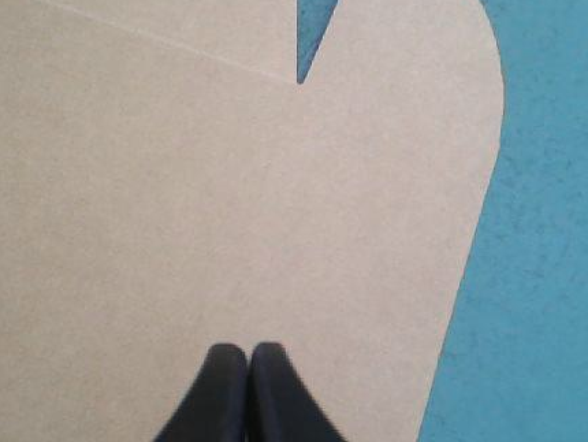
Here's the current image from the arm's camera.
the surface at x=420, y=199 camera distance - 33.0 centimeters
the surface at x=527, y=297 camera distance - 32.5 centimeters
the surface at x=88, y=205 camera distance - 30.9 centimeters
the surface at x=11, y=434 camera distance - 28.1 centimeters
